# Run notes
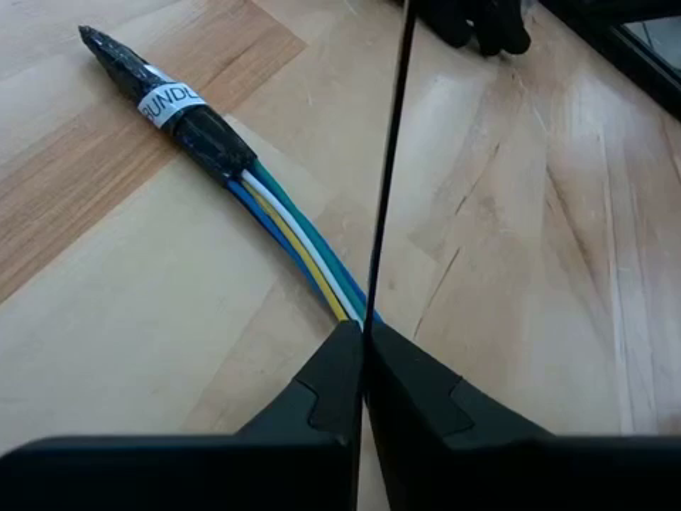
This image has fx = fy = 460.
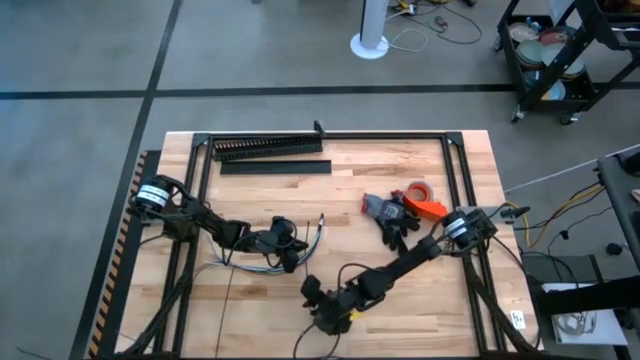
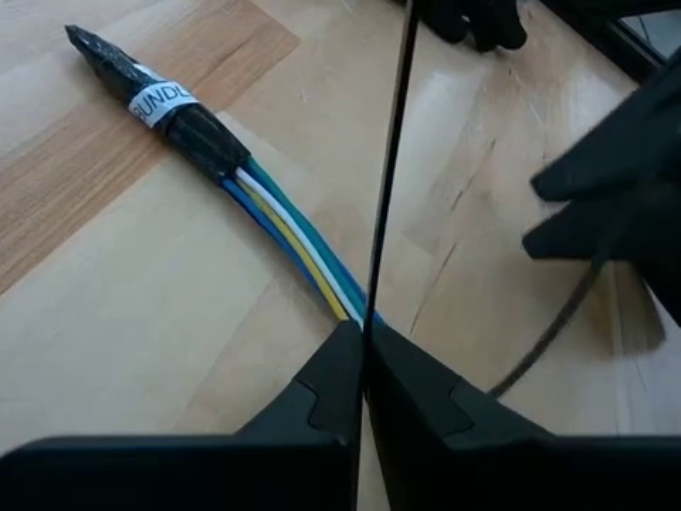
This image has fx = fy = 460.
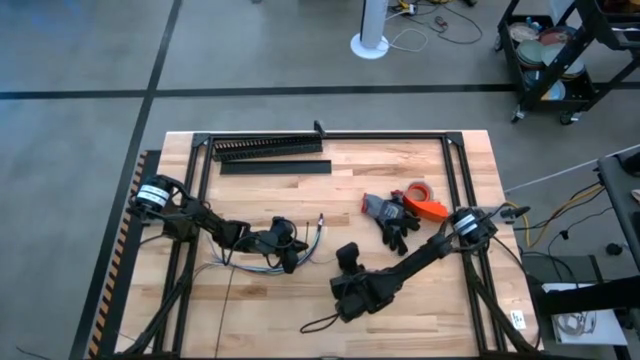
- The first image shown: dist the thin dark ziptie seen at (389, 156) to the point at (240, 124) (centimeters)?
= 7.2
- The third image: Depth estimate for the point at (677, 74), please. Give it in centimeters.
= 16.5
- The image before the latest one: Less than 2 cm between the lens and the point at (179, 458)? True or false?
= False
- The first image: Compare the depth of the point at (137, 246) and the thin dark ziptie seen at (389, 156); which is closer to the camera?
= point at (137, 246)
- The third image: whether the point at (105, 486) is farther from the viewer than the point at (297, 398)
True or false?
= False
